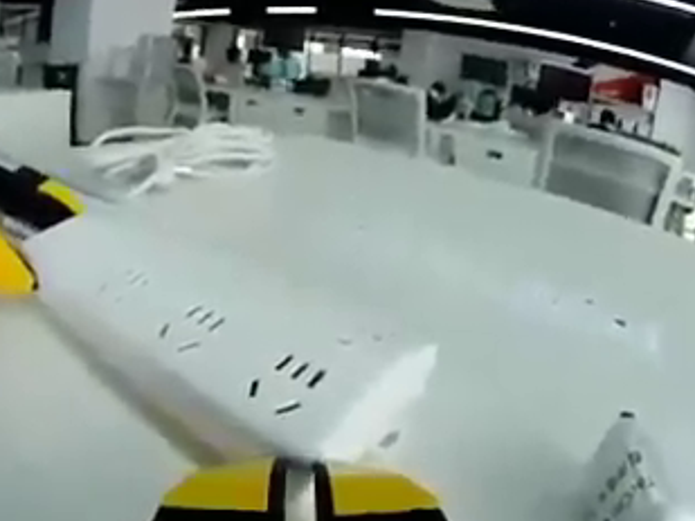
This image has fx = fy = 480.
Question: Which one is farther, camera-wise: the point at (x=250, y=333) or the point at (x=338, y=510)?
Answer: The point at (x=250, y=333).

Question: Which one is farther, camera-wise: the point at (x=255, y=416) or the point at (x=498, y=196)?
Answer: The point at (x=498, y=196).

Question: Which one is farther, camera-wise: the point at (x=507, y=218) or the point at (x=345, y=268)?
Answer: The point at (x=507, y=218).

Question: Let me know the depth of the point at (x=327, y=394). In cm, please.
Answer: About 14.3 centimeters.

